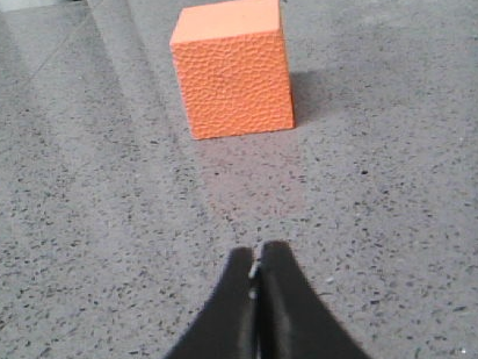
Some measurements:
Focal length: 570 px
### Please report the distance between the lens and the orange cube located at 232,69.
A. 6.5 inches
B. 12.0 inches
B.

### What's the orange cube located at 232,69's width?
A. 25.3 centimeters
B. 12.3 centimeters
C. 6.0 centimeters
C.

